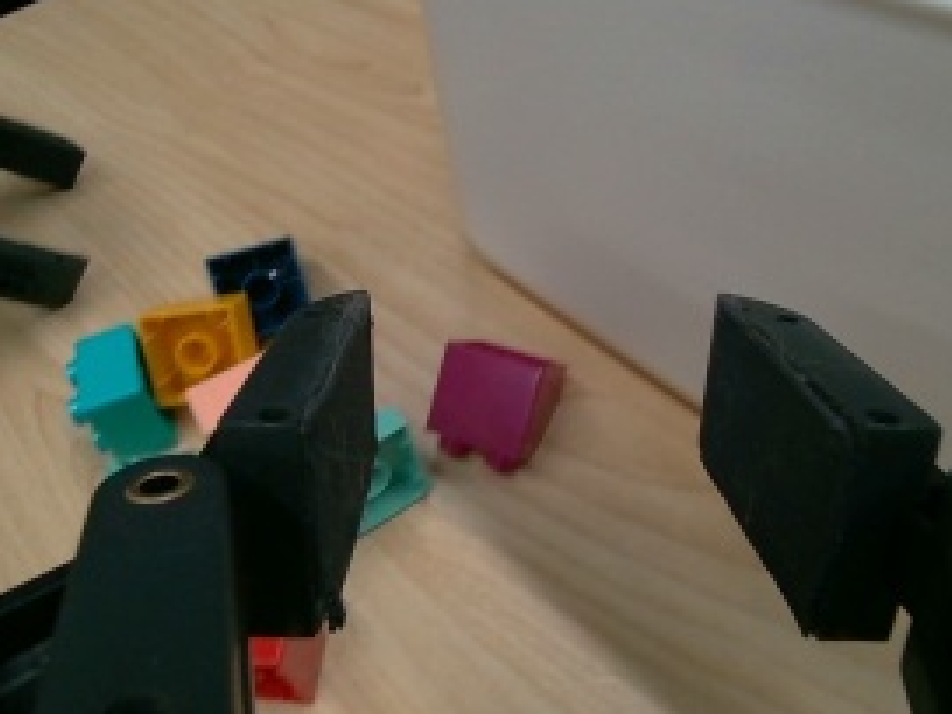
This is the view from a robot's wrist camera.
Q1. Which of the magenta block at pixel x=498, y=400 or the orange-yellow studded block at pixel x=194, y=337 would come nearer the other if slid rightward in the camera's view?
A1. the orange-yellow studded block

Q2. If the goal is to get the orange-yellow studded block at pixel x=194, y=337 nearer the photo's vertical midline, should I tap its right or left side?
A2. left

